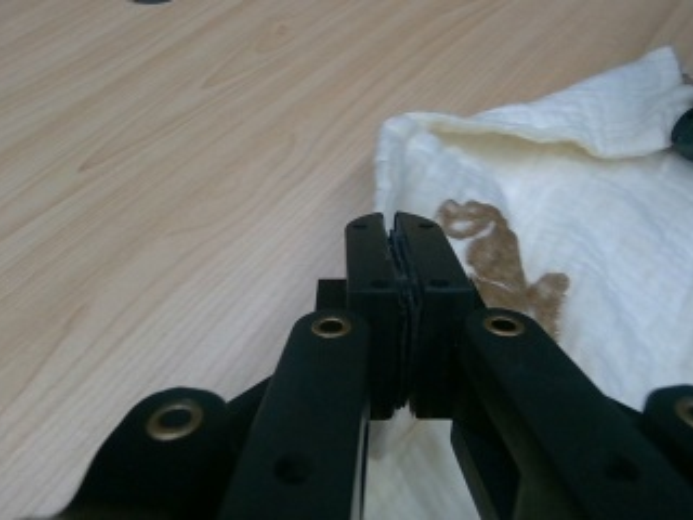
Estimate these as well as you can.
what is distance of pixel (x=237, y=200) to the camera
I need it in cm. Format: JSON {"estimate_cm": 21.3}
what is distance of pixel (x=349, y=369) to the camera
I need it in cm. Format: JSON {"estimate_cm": 6.7}
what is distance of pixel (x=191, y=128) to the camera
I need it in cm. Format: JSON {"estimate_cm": 23.6}
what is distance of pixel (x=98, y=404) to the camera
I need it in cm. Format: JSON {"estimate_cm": 16.9}
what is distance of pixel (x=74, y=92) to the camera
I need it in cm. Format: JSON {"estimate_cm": 25.1}
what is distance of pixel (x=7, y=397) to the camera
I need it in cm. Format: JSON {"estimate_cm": 17.1}
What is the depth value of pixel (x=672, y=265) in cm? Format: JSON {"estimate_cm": 19.1}
